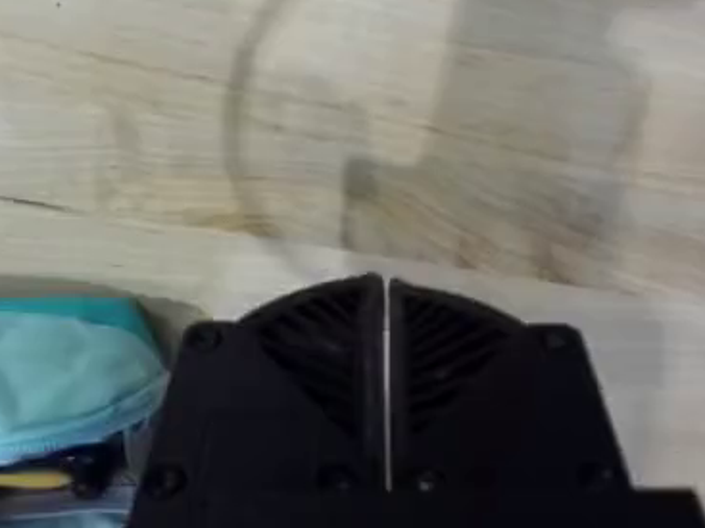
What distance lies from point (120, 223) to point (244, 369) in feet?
0.562

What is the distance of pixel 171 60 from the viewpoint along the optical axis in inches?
11.05

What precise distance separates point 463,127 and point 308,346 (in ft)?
0.480

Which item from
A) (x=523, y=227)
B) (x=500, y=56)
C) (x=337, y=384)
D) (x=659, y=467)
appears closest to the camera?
(x=337, y=384)

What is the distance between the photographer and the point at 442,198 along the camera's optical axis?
292mm

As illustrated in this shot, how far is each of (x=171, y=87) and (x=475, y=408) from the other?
0.647 ft

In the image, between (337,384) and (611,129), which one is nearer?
(337,384)

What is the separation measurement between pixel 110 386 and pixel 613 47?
23.1 centimetres

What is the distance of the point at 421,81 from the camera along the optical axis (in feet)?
0.910

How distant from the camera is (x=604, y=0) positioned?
0.264 m

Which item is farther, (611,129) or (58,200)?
(58,200)

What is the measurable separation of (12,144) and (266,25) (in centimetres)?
11.8

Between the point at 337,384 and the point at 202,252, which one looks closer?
the point at 337,384

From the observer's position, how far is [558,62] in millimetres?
272

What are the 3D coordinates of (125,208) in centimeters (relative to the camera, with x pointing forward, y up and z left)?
(30.1, 2.4, 9.6)

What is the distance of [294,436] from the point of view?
0.140 meters

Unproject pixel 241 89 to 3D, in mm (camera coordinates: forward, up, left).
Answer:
(282, 71, 45)

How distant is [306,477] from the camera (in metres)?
0.133

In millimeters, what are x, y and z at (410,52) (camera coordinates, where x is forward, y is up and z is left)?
(274, 84, -23)

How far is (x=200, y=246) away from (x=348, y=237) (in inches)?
2.52

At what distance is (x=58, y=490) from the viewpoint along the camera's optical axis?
30.6 centimetres

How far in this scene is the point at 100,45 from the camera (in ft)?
0.920

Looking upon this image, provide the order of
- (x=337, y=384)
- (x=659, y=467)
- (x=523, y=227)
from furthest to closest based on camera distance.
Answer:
(x=659, y=467), (x=523, y=227), (x=337, y=384)
